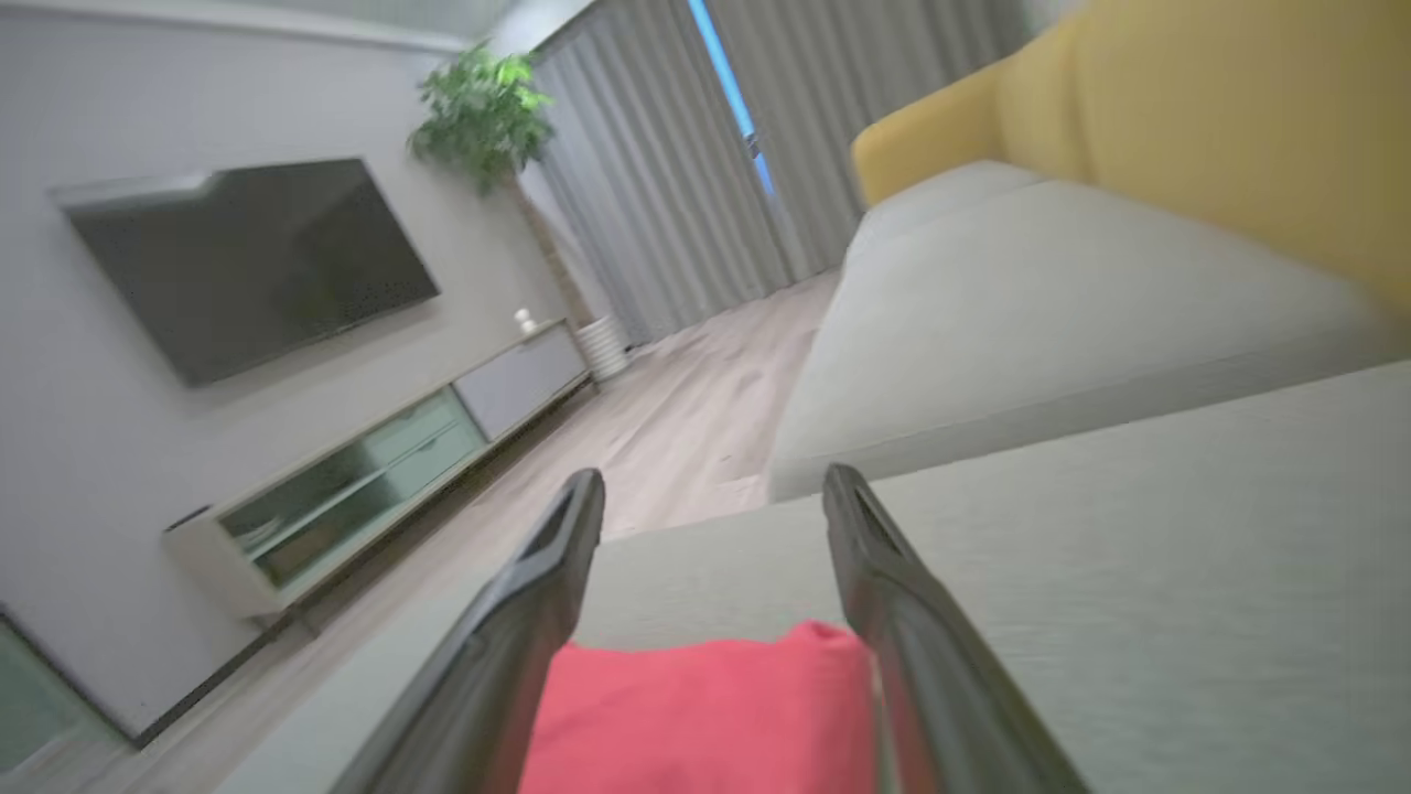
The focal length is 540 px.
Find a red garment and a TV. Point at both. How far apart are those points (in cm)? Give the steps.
Red garment: at (732, 715), depth ≈ 19.4 cm
TV: at (257, 257), depth ≈ 203.8 cm
Gap across the image ≈ 191.4 cm
Depth gap = 203.8 − 19.4 = 184.4 cm
Straight-line distance = √(gap across the image² + depth gap²) = √(191.4² + 184.4²) = 265.8 cm
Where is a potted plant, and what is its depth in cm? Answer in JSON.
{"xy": [482, 133], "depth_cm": 288.5}
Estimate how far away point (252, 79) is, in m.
2.231
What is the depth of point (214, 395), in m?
1.868
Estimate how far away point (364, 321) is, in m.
2.352
